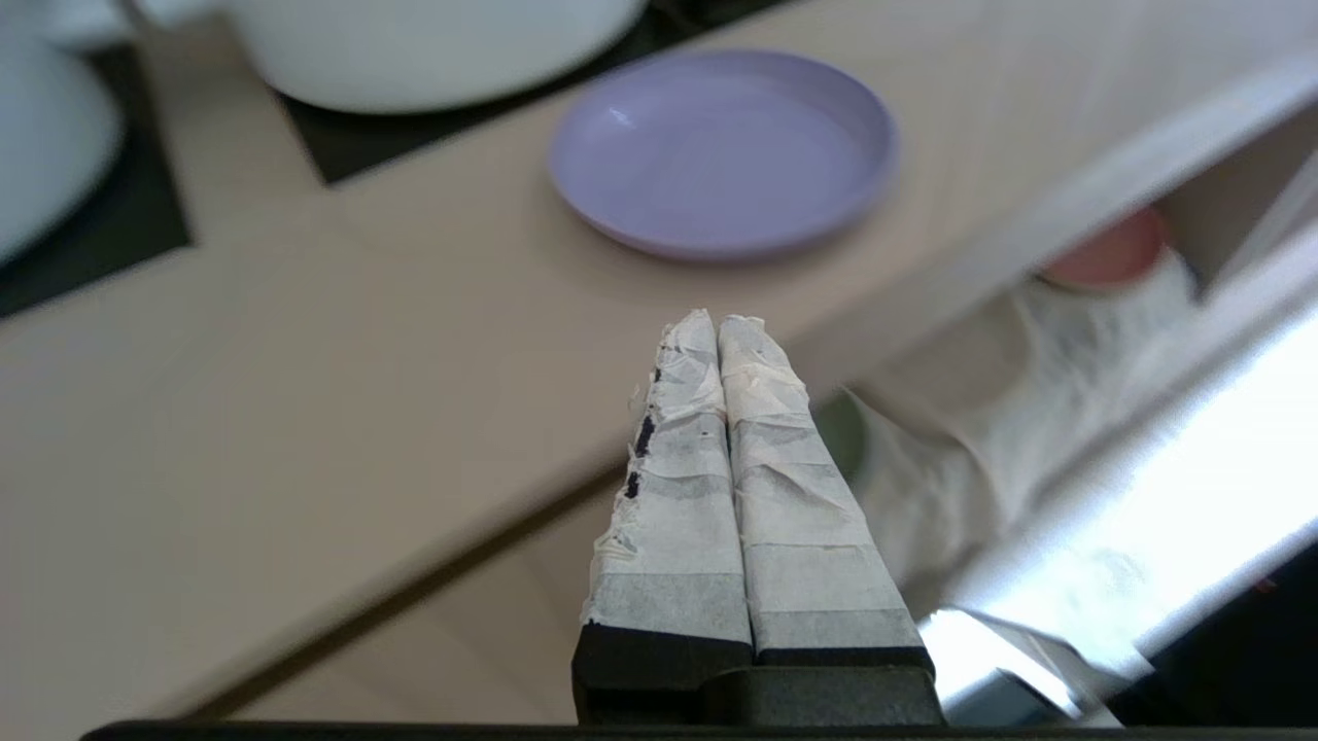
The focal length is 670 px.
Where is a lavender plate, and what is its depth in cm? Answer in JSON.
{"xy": [725, 150], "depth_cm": 41.4}
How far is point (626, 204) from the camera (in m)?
0.39
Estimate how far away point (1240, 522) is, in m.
1.12
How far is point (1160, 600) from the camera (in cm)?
106.0
